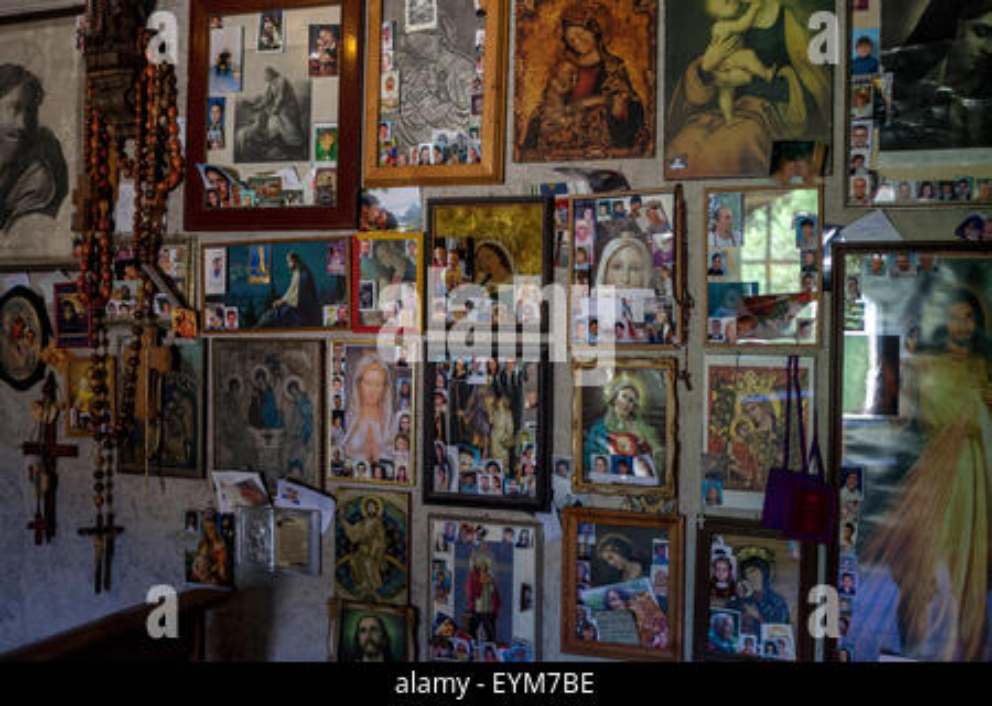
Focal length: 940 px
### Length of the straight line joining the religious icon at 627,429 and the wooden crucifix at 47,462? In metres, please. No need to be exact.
1.35 metres

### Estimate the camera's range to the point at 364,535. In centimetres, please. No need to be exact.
197 centimetres

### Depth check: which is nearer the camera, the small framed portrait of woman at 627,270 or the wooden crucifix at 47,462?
The small framed portrait of woman

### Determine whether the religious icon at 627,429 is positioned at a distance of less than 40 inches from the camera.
No

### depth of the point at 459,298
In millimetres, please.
1910 millimetres

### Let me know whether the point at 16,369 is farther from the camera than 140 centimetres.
Yes

